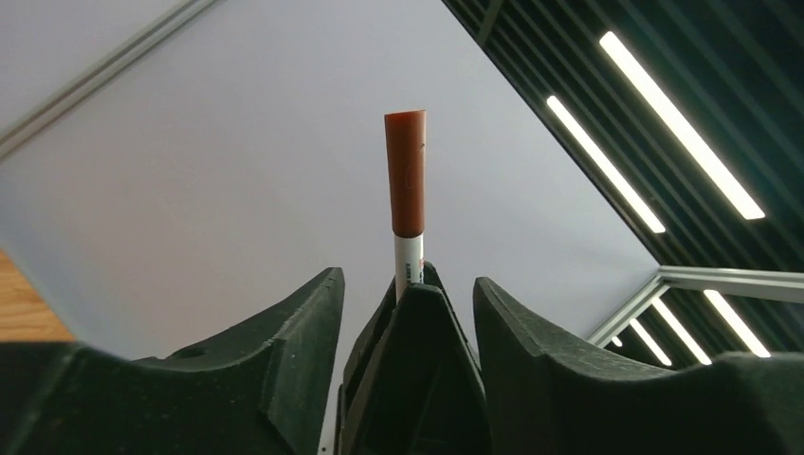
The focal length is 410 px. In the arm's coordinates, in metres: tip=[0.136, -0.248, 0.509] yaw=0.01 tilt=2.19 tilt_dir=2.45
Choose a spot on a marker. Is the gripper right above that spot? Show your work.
Marker: at (403, 122)
Where the gripper would land: (407, 282)
Error right in the image ≈ -0.032 m
Error up in the image ≈ -0.043 m, after correcting for the viewing angle (in raw pixels, the point is above the landing spot)
Image right, in the arm's axes = (cos(yaw), sin(yaw)) = (cos(0.01), sin(0.01)) = (1.000, 0.010)
Image up, in the arm's axes = (-sin(yaw), cos(yaw)) = (-0.010, 1.000)
Move = error right × image right + error up × image up = -0.032 × (1.000, 0.010) + (-0.043) × (-0.010, 1.000) = (-0.032, -0.043) m
New position = tip + move = (0.136, -0.248) + (-0.032, -0.043) = (0.104, -0.291) m
Distance to move = √((-0.032)² + (-0.043)²) = 0.054 m
Lined up (within 0.02 m)? 0.054 ≥ 0.02, so no
